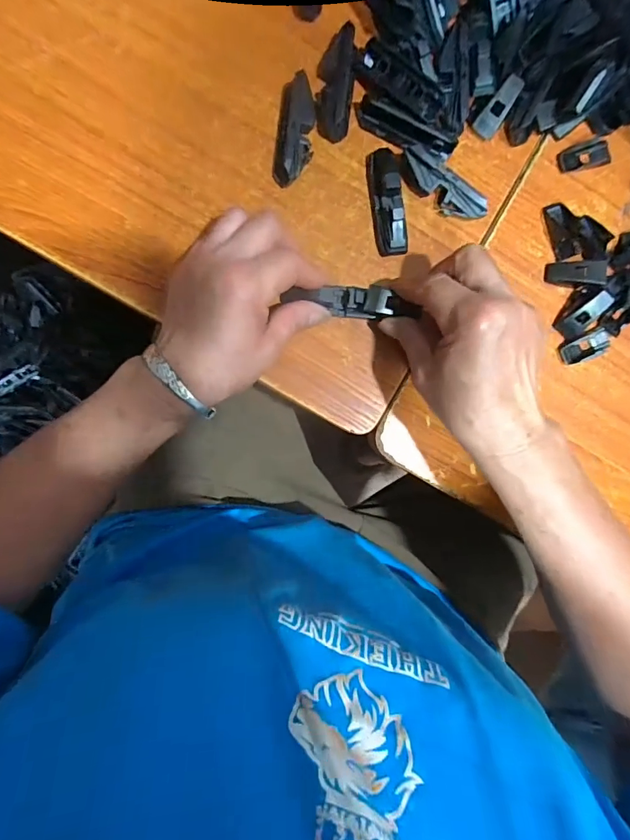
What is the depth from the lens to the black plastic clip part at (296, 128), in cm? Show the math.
Opposite edges: (303, 70), (289, 186)
Real size parallel to the image plane ≈ 8.3 cm
Size in the image = √((303 − 289)² + (186 − 70)²) = 117 px
Focal length ≈ 440 px
Depth = focal length × real size ÷ size in the image = 440 × 8.3 ÷ 117 = 31.2 cm
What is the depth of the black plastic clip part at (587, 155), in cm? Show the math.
Opposite edges: (556, 163), (609, 150)
Real size parallel to the image plane ≈ 4.2 cm
Size in the image = √((609 − 556)² + (163 − 150)²) = 55 px
Depth = focal length × real size ÷ size in the image = 440 × 4.2 ÷ 55 = 33.6 cm
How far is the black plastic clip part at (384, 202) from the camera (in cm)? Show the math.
Opposite edges: (380, 148), (392, 256)
Real size parallel to the image plane ≈ 7.9 cm
Size in the image = √((392 − 380)² + (256 − 148)²) = 109 px
Depth = focal length × real size ÷ size in the image = 440 × 7.9 ÷ 109 = 31.9 cm
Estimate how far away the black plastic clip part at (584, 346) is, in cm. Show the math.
Opposite edges: (560, 359), (611, 336)
Real size parallel to the image plane ≈ 4.4 cm
Size in the image = √((611 − 560)² + (359 − 336)²) = 56 px
Depth = focal length × real size ÷ size in the image = 440 × 4.4 ÷ 56 = 34.6 cm
